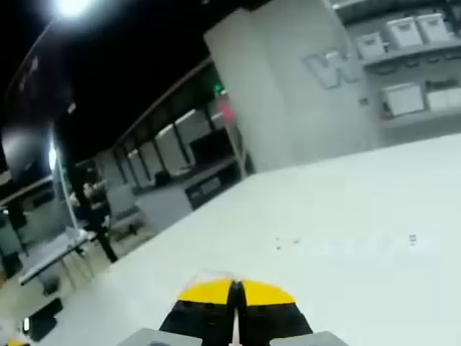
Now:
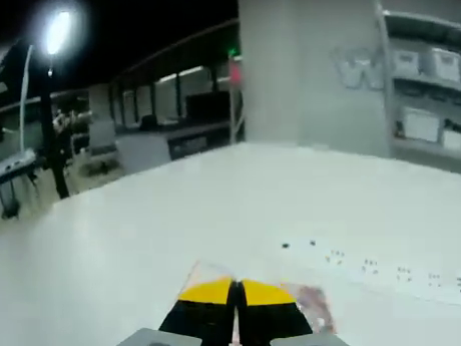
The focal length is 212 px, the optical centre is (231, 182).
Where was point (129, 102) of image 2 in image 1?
[137, 162]
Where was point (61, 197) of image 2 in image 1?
[112, 260]
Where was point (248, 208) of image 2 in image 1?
[254, 229]
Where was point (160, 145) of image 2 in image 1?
[179, 196]
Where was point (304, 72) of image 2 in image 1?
[286, 88]
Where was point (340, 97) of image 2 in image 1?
[325, 100]
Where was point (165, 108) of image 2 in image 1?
[173, 160]
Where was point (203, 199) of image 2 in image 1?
[224, 232]
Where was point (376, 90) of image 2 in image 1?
[354, 81]
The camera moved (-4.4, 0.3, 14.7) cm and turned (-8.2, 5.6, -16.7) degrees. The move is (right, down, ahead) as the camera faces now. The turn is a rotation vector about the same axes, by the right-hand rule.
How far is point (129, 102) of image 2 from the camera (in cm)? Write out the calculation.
Match in image 1: (137, 162)
Lens distortion: too large to triangulate
Estimated depth ≈ 434.3 cm
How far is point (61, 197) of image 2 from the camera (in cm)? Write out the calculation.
Match in image 1: (112, 260)
Lens distortion: too large to triangulate
Estimated depth ≈ 47.9 cm
